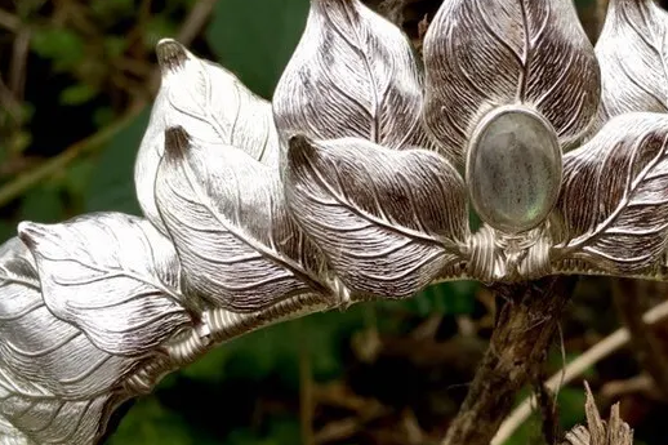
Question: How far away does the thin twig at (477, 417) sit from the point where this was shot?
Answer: 279 millimeters

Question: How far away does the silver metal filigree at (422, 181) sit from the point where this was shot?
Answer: 236 millimeters

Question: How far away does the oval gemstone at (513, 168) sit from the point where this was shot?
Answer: 235 millimeters

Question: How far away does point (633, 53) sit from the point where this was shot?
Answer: 249 millimeters

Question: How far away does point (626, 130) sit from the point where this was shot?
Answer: 238 millimeters

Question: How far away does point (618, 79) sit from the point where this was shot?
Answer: 250 millimeters

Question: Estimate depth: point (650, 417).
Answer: 403 millimeters

